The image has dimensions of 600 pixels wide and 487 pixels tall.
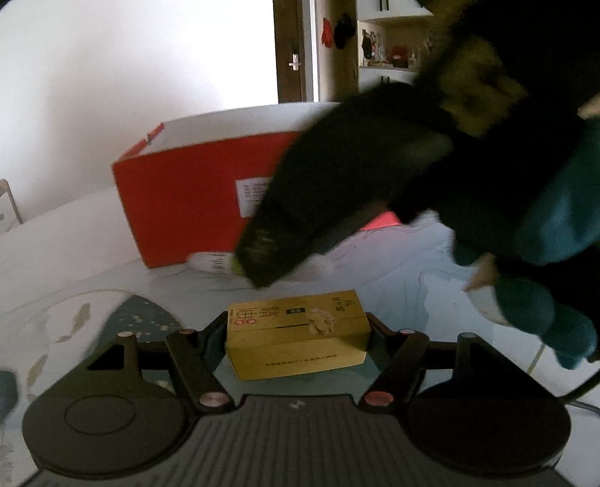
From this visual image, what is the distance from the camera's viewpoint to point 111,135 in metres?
0.84

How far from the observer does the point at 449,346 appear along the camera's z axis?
0.09 m

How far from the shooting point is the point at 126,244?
27.4 centimetres

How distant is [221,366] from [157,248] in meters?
0.13

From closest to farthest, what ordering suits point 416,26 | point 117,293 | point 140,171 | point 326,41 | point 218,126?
point 140,171, point 117,293, point 218,126, point 416,26, point 326,41

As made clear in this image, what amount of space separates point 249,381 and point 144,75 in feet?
3.65

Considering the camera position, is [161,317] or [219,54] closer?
[161,317]

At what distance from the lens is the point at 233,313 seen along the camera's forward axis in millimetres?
125

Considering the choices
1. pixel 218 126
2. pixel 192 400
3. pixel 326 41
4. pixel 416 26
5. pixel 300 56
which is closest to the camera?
pixel 192 400

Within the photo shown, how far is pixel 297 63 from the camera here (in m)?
2.42

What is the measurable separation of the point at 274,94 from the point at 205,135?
90.4 centimetres

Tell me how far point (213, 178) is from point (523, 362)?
0.26m

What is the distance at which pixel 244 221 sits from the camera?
0.757 ft

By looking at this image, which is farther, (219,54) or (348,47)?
(348,47)

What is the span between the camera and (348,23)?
2057 millimetres

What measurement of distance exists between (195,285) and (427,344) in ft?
0.60

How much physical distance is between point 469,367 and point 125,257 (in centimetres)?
29.9

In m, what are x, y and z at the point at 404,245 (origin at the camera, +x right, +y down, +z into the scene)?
(0.102, -0.002, 0.251)

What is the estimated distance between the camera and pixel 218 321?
0.12 metres

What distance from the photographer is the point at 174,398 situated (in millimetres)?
55

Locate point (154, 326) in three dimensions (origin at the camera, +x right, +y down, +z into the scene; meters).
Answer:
(-0.104, 0.057, 0.181)

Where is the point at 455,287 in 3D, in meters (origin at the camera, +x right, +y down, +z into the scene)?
(0.129, 0.032, 0.201)
